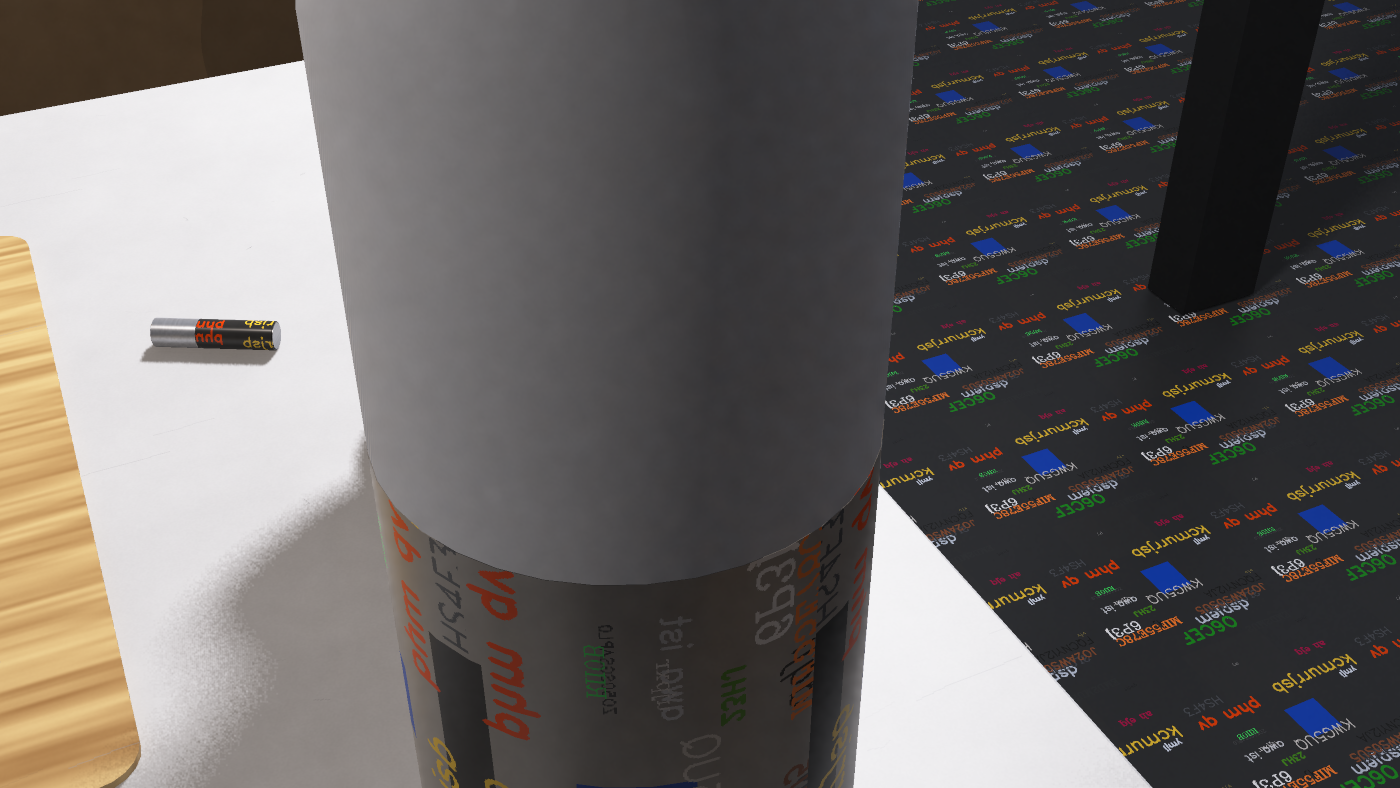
What's the z-distance of the battery at pixel x=215, y=333 from the camera? (Unit: cm)
=> 55.1 cm
What distance is the surface at x=624, y=687 from the camera at? (Unit: cm)
=> 24.6 cm
Answer this for the image: the surface at x=1056, y=215 closer to the camera than the surface at x=789, y=335? Reply YES or NO.
=> NO
Judging by depth only, is the surface at x=166, y=658 nearer to the viewer than the surface at x=653, y=316? Reply YES or NO.
=> NO
Tell me how far into the scene the surface at x=452, y=337 sits, measured from the camera. (Unit: cm)
=> 21.3 cm
Estimate the camera's range to the surface at x=0, y=714. (Unit: cm)
=> 41.5 cm
